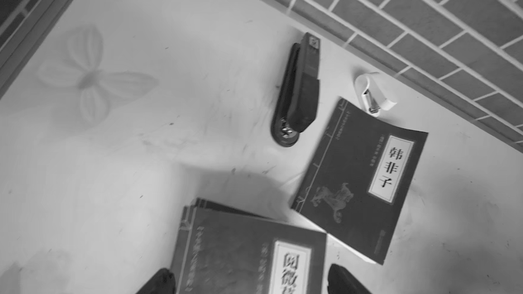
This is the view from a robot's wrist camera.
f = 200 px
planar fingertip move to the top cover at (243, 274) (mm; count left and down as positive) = 6, 80
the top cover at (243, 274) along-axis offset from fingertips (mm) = 52
